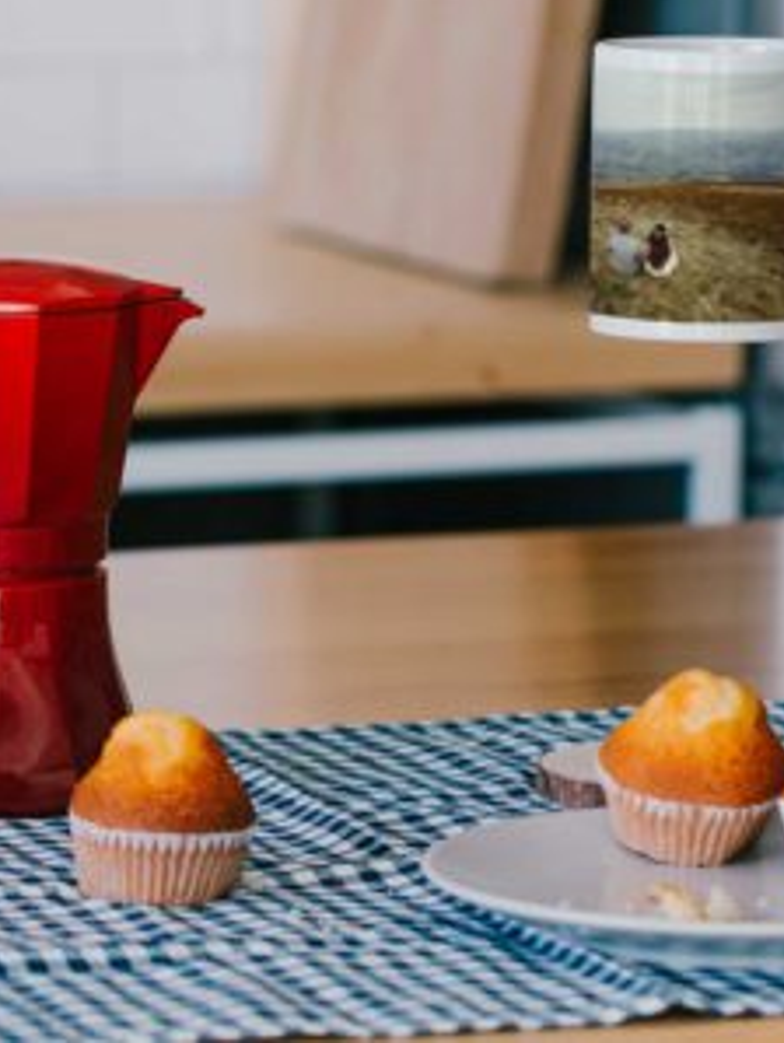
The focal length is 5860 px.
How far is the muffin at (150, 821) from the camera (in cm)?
189.6
